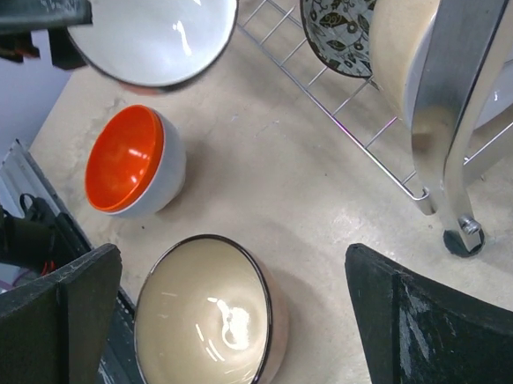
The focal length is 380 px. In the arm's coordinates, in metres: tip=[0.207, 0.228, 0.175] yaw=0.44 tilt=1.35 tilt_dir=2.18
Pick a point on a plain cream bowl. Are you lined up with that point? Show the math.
Plain cream bowl: at (212, 317)
Where the gripper would land if it went straight down: (370, 304)
Offset right in the image ≈ -0.140 m
Offset up in the image ≈ 0.001 m
Image right, in the arm's axes = (cos(yaw), sin(yaw)) = (cos(0.44), sin(0.44)) = (0.905, 0.426)
Image up, in the arm's axes = (-sin(yaw), cos(yaw)) = (-0.426, 0.905)
Move = offset right × image right + offset up × image up = -0.140 × (0.905, 0.426) + 0.001 × (-0.426, 0.905) = (-0.127, -0.059) m
Target = tip + move = (0.207, 0.228) + (-0.127, -0.059) = (0.080, 0.169) m
Distance to move = √((-0.127)² + (-0.059)²) = 0.140 m
Lined up (within 0.02 m)? 0.140 ≥ 0.02, so no
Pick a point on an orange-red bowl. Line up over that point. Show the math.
Orange-red bowl: at (127, 148)
Where the gripper would land if it went straight down: (370, 304)
Offset right in the image ≈ -0.219 m
Offset up in the image ≈ 0.178 m
Image right, in the arm's axes = (cos(yaw), sin(yaw)) = (cos(0.44), sin(0.44)) = (0.905, 0.426)
Image up, in the arm's axes = (-sin(yaw), cos(yaw)) = (-0.426, 0.905)
Move = offset right × image right + offset up × image up = -0.219 × (0.905, 0.426) + 0.178 × (-0.426, 0.905) = (-0.274, 0.068) m
Target = tip + move = (0.207, 0.228) + (-0.274, 0.068) = (-0.067, 0.296) m
Distance to move = √((-0.274)² + 0.068²) = 0.282 m
Lined up before moving (within 0.02 m)? 0.282 ≥ 0.02, so no
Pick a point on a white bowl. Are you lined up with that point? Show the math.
White bowl: at (166, 183)
Where the gripper would land if it went straight down: (370, 304)
Offset right in the image ≈ -0.160 m
Offset up in the image ≈ 0.121 m
Image right, in the arm's axes = (cos(yaw), sin(yaw)) = (cos(0.44), sin(0.44)) = (0.905, 0.426)
Image up, in the arm's axes = (-sin(yaw), cos(yaw)) = (-0.426, 0.905)
Move = offset right × image right + offset up × image up = -0.160 × (0.905, 0.426) + 0.121 × (-0.426, 0.905) = (-0.196, 0.041) m
Target = tip + move = (0.207, 0.228) + (-0.196, 0.041) = (0.011, 0.269) m
Distance to move = √((-0.196)² + 0.041²) = 0.200 m
Lined up (within 0.02 m)? 0.200 ≥ 0.02, so no
